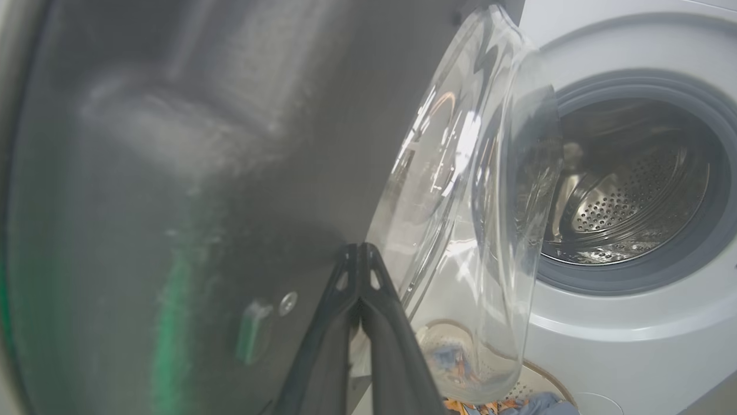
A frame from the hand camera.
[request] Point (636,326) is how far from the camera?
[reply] 18 inches.
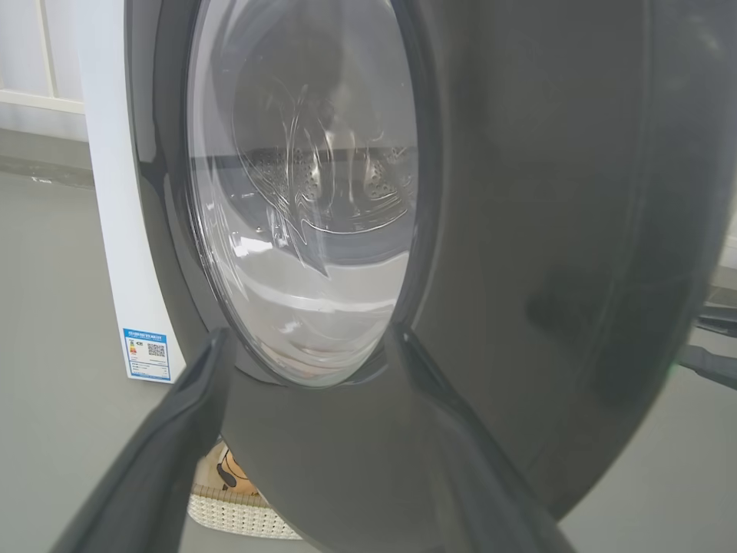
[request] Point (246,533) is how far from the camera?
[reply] 18 inches.
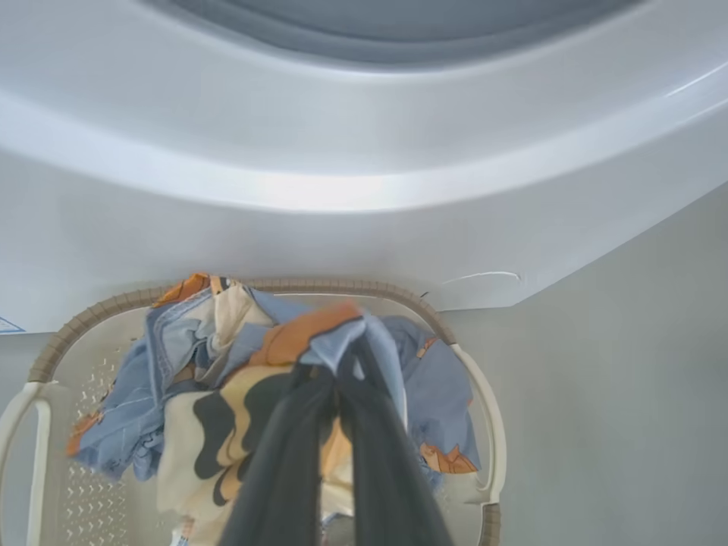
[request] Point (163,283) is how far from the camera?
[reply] 10 inches.
